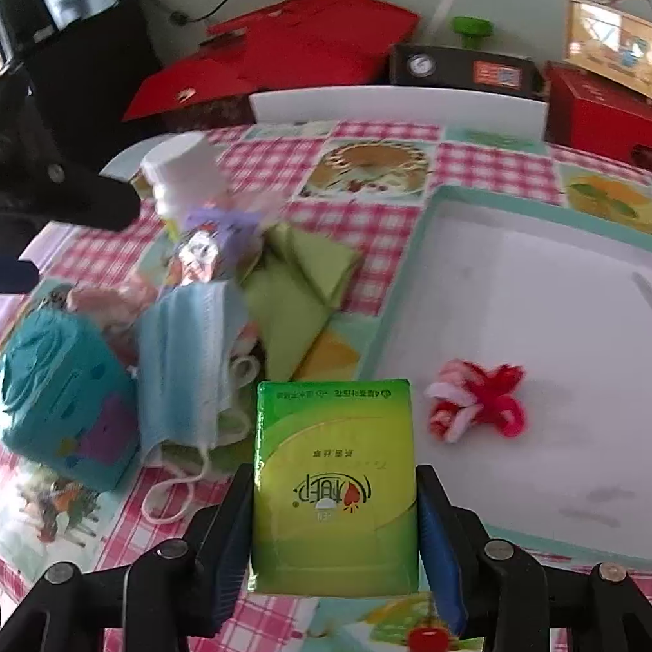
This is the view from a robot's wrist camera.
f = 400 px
Query: If a vertical line is drawn on the image halfway between the red-and-white scrunchie and the green tissue pack, is the green tissue pack to its right or left?
Result: Left.
Query: The arm nudges the green tissue pack directly toward the red-and-white scrunchie. In which image direction does the green tissue pack move, left or right?
Result: Right.
Query: Which side of the frame should the arm head for if it wants to avoid the white tray at pixel column 613, row 328: right or left?
Result: Left.
Query: For the slowest grab of the white tray at pixel column 613, row 328, should the gripper parked at the left or right edge of the picture be used?
Result: Left.
Query: If the arm drove the camera straight at either of the green tissue pack or the red-and-white scrunchie at the same speed, which would leave more time to stop before impact?
Result: The red-and-white scrunchie.
Query: Should the photographer's focus distance for the green tissue pack be set nearer or farther compared with that for the red-and-white scrunchie?
Result: Nearer.
